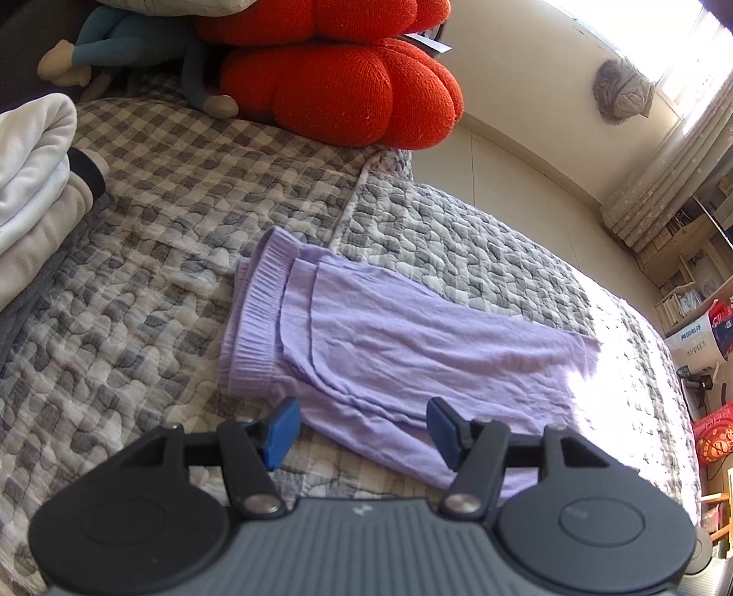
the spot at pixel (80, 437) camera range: 14 centimeters
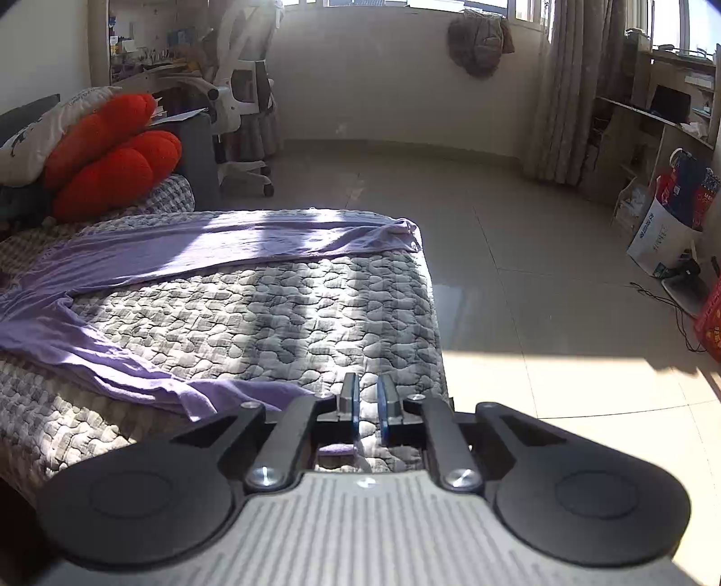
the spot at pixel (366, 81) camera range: 186 centimeters
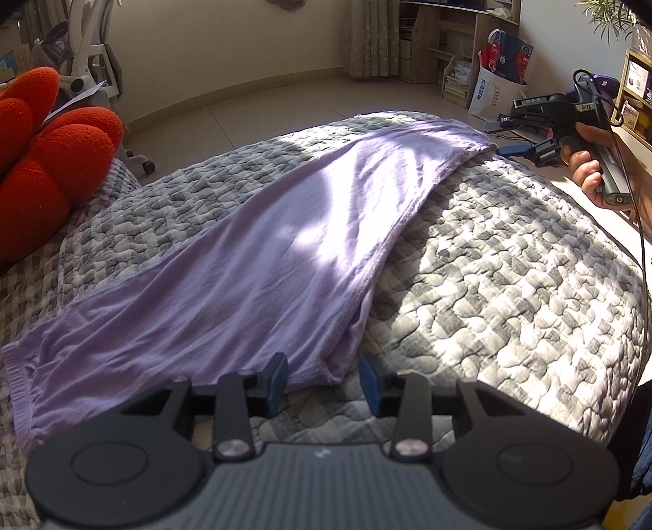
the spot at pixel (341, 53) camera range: 183 centimeters
